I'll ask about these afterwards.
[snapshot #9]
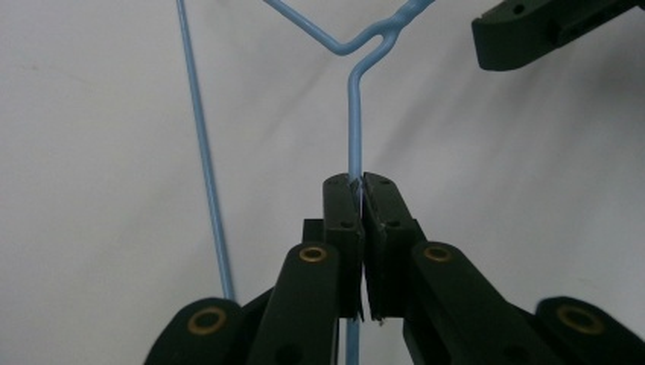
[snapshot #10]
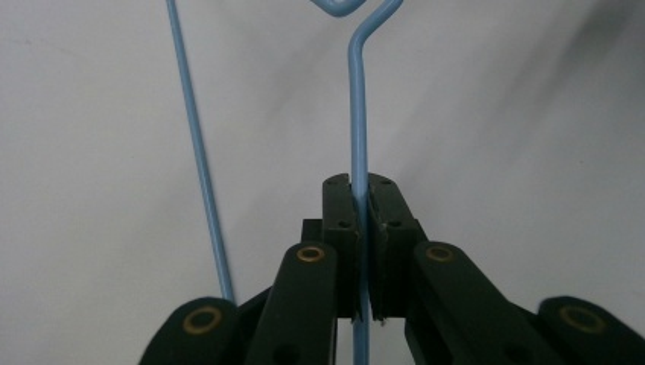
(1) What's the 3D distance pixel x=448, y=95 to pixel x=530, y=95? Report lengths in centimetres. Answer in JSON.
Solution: {"result_cm": 3.5}
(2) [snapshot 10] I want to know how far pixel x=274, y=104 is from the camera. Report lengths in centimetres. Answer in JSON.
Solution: {"result_cm": 16.3}
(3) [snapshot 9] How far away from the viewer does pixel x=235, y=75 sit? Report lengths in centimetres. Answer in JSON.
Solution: {"result_cm": 20.1}
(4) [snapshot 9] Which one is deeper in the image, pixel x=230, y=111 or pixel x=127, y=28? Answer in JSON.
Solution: {"result": "pixel x=127, y=28"}
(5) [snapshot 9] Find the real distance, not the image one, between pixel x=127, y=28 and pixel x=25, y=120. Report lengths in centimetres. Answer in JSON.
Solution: {"result_cm": 8.5}
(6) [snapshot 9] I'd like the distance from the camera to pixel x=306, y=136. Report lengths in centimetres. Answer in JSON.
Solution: {"result_cm": 18.3}
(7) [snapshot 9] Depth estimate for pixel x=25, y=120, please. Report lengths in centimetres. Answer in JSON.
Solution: {"result_cm": 19.4}
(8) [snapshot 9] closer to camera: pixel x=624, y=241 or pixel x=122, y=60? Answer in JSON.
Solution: {"result": "pixel x=624, y=241"}
